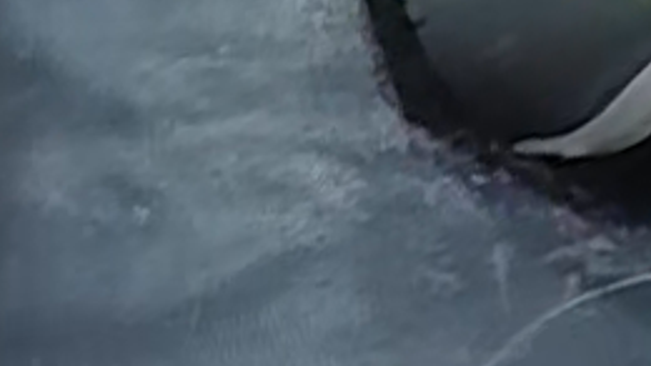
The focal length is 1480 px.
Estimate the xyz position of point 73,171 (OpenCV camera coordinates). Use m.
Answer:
(-0.067, -0.003, 0.398)

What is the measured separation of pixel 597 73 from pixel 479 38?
4.8cm

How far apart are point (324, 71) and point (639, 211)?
0.11 m

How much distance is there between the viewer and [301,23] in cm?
47.9

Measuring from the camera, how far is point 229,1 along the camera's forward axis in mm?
488

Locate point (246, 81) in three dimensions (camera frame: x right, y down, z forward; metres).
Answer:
(-0.024, -0.030, 0.445)

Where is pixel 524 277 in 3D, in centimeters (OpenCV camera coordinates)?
(5.0, 2.4, 37.3)

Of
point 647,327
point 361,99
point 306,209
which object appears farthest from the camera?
point 361,99

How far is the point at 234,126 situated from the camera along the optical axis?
0.42 meters

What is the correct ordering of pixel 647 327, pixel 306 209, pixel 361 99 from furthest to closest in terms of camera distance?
1. pixel 361 99
2. pixel 306 209
3. pixel 647 327

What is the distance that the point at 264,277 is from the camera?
1.209ft

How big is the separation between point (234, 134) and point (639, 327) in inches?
5.09

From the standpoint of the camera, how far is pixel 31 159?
1.315ft

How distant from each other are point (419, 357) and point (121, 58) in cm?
15.4

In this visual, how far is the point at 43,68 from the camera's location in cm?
44.0

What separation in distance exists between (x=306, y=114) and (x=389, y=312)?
0.293 ft

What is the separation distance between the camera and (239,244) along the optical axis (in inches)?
14.95

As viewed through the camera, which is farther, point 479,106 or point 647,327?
point 479,106

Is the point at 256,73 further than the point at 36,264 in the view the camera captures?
Yes

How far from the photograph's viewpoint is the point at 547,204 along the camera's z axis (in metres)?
0.40

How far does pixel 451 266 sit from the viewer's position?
0.38 m

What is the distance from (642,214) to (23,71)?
184 mm

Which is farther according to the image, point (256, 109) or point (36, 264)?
point (256, 109)
